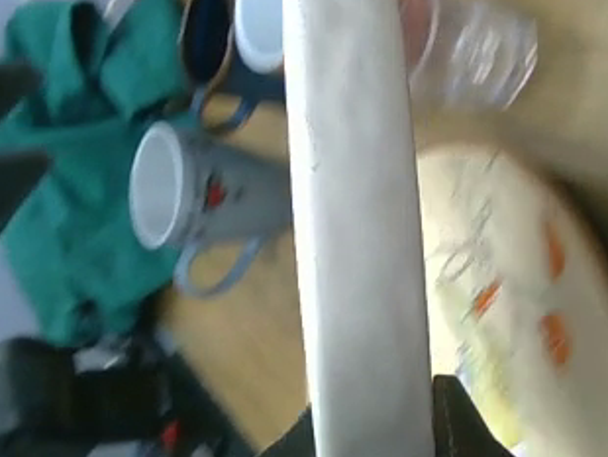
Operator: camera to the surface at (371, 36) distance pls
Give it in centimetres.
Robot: roughly 10.0 cm
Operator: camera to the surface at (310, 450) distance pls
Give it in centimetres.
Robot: roughly 10.2 cm
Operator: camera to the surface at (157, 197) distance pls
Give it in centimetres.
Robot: roughly 49.9 cm
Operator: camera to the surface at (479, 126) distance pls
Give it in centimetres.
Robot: roughly 37.2 cm
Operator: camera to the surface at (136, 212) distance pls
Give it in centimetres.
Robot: roughly 49.4 cm
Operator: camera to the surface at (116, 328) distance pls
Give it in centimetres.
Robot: roughly 69.0 cm
